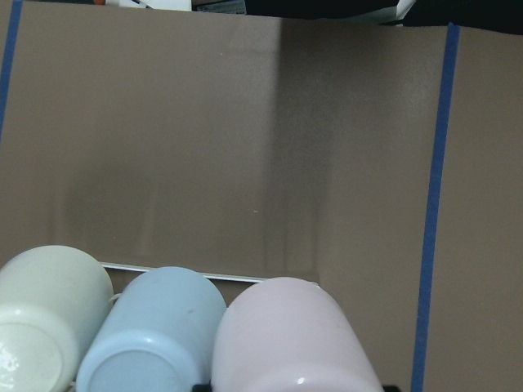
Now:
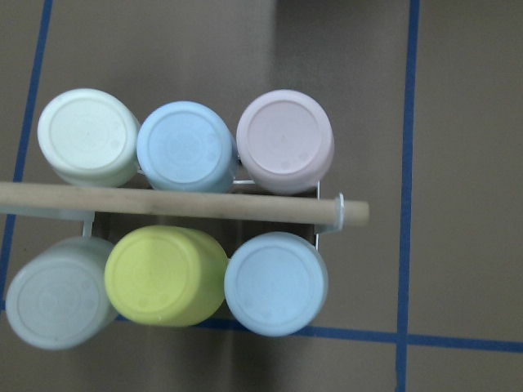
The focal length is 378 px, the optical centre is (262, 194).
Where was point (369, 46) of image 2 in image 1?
[385, 149]
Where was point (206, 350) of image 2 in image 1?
out of view
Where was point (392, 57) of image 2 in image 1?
[412, 163]
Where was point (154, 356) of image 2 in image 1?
out of view
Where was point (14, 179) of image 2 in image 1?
out of view
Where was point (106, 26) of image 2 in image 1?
[73, 108]
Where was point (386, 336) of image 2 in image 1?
out of view
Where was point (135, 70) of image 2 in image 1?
[106, 165]
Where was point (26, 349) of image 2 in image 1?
out of view
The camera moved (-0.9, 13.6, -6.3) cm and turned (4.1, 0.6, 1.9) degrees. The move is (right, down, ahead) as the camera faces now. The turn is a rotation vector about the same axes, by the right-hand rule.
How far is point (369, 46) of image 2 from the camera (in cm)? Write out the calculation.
Same point in image 1: (385, 149)
Lens distortion: small
With the camera's turn undone = (385, 149) rotated by (-4.1, -0.6, -1.9) degrees = (379, 172)
Disparity in y = 172 - 46 = 126 px
Pixels from centre = 172 - 194 = -22 px
Depth = (focal length * move down - pixels from centre * move ahead) / disparity = (378 * 13.6 - (-22) * (-6.3)) / 126 = (5140.8 - 138.6) / 126 = 5002.2 / 126 = 39.7 cm
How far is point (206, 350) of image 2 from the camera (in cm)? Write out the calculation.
Same point in image 1: out of view, so can't triangulate
Estimated depth ~ 36.5 cm
